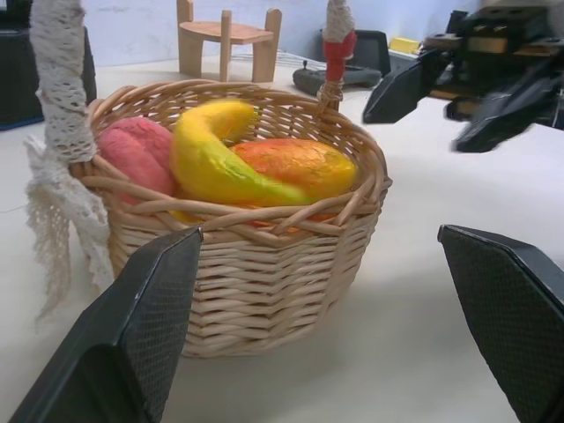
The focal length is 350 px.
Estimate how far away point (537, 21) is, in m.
0.179
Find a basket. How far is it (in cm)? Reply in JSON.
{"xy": [270, 279], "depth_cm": 15.8}
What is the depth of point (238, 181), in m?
0.182
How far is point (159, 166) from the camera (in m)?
0.205
